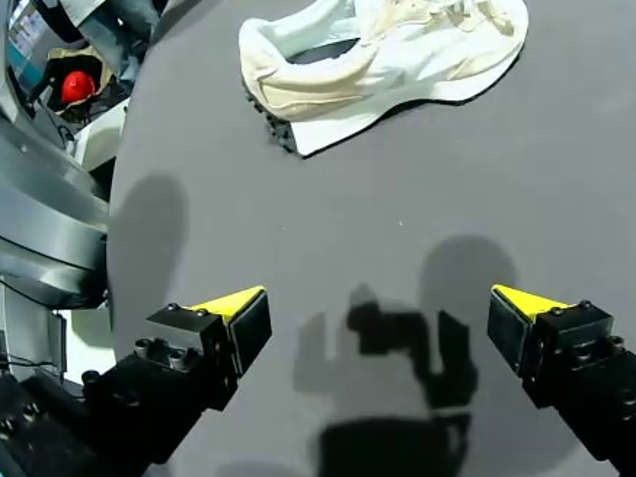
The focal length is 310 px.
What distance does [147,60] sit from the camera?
0.418 m

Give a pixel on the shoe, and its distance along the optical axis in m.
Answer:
(387,44), 0.184 m

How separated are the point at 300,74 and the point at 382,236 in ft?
0.456

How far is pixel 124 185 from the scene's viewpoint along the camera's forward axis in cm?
34.9

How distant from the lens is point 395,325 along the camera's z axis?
0.222m

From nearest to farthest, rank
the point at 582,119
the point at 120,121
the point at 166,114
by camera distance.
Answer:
the point at 582,119 → the point at 166,114 → the point at 120,121

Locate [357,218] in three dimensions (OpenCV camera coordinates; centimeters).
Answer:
(3.2, -1.6, 24.9)

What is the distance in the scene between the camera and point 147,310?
293mm

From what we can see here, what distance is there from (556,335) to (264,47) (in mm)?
231

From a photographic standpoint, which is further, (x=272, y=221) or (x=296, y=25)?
(x=272, y=221)

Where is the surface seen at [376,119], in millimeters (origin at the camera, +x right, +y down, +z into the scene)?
(51, -106, 257)

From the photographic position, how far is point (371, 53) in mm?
188

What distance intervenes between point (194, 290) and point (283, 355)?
0.349 feet

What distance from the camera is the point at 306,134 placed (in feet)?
0.869

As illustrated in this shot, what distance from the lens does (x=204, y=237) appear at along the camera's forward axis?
28.9cm

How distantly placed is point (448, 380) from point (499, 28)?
0.982 ft

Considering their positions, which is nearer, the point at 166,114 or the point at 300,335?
the point at 300,335

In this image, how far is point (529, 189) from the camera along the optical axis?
0.685 ft
